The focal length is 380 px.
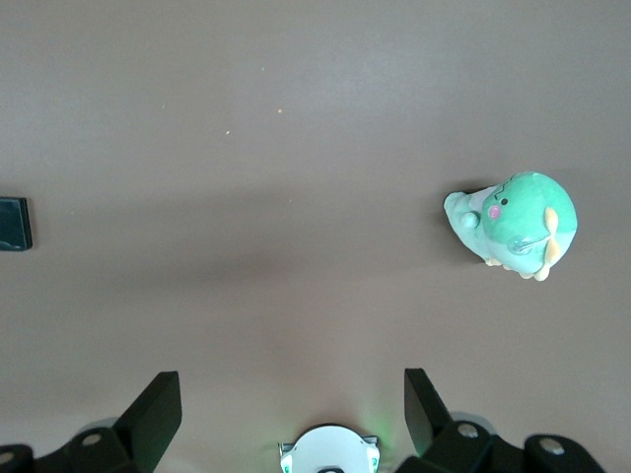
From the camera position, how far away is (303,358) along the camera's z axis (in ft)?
2.20

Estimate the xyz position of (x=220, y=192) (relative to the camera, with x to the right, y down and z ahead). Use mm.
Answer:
(-150, -70, 587)

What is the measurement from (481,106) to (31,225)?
715 millimetres

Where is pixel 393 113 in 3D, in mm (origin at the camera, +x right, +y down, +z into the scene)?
(112, -183, 561)

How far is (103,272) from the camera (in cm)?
61.8

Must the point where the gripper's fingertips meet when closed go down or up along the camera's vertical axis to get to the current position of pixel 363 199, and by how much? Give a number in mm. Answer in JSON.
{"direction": "up", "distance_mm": 120}

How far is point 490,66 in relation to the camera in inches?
21.46

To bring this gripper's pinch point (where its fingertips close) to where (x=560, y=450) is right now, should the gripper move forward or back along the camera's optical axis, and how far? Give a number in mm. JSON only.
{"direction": "back", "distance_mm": 72}

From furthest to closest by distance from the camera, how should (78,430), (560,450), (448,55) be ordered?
(78,430), (448,55), (560,450)

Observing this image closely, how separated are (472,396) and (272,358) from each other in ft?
1.24

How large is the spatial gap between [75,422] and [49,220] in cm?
38.5

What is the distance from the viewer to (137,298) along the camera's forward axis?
24.88 inches

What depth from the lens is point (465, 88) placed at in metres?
0.55

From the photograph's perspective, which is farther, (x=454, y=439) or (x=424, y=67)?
(x=424, y=67)

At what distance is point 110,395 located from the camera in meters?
0.68

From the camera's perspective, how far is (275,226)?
60.4cm

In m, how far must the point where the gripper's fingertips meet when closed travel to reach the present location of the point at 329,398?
0.58

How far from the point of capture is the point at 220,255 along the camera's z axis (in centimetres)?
61.5

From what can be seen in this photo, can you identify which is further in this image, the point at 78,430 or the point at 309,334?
the point at 78,430

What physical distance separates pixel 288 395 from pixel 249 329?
150mm

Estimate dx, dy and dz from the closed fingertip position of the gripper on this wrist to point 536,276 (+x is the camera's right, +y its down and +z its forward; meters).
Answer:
(0.283, -0.012, 0.308)

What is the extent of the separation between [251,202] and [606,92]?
0.55 meters

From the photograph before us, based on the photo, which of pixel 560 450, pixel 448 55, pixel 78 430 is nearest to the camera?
pixel 560 450

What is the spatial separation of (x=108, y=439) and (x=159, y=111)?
0.54 m

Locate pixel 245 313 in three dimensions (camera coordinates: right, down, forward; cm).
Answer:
(-12.2, 12.8, 64.5)

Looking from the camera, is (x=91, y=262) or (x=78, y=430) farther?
(x=78, y=430)

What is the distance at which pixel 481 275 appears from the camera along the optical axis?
0.64 metres
